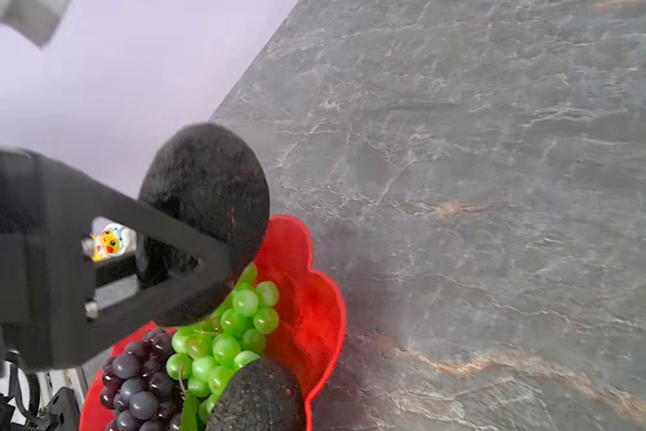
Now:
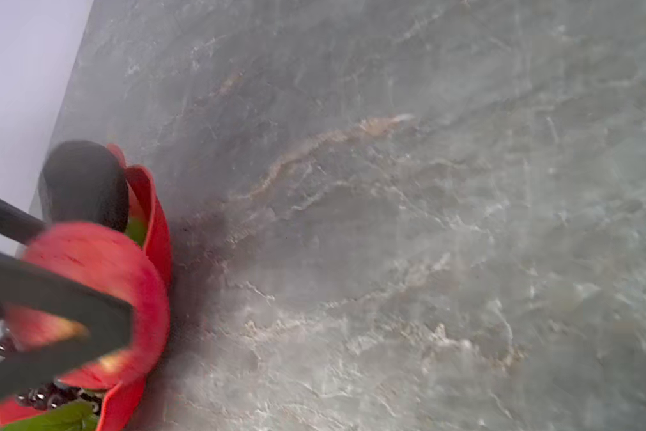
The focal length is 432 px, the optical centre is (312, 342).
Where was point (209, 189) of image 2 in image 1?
[385, 318]
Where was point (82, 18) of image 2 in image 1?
[288, 5]
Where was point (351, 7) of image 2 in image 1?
out of view
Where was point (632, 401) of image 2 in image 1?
out of view
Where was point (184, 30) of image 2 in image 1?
[409, 104]
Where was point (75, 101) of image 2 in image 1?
[251, 93]
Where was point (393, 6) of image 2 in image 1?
out of view
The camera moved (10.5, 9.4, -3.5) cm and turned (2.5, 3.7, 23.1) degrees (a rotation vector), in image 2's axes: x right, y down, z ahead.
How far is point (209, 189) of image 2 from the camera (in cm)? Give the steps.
Match in image 1: (385, 318)
Lens distortion: small, but non-square pixels can throw off triangulation
Depth ≈ 33.6 cm
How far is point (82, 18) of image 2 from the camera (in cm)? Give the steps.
Match in image 1: (288, 5)
Lens distortion: small, but non-square pixels can throw off triangulation
Depth ≈ 62.1 cm
